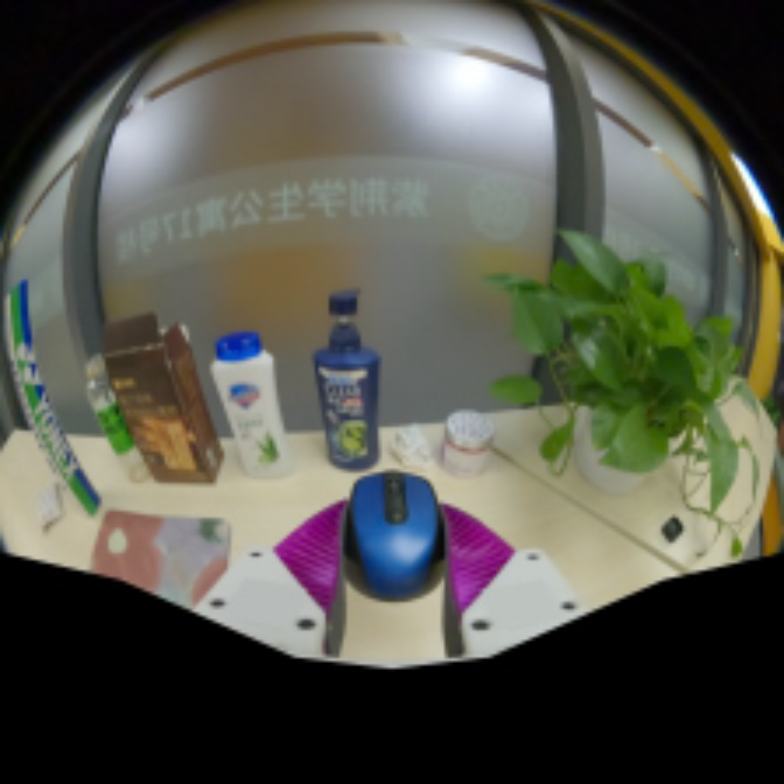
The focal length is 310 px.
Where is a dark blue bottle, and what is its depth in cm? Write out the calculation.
Position in the image: (348, 372)
Endpoints: (316, 381), (376, 381)
Apparent size = 376 − 316 = 60 px
True size ≈ 7.1 cm
Distance = focal length × true size / apparent size = 310 × 7.1 / 60 = 36.7 cm
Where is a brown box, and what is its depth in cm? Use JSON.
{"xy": [152, 376], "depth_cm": 27.8}
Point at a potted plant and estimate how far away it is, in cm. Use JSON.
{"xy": [649, 386], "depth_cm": 25.1}
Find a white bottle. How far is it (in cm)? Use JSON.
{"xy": [243, 372], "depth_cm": 31.6}
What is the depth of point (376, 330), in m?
0.535
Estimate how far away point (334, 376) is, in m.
0.346
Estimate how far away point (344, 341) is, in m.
0.338
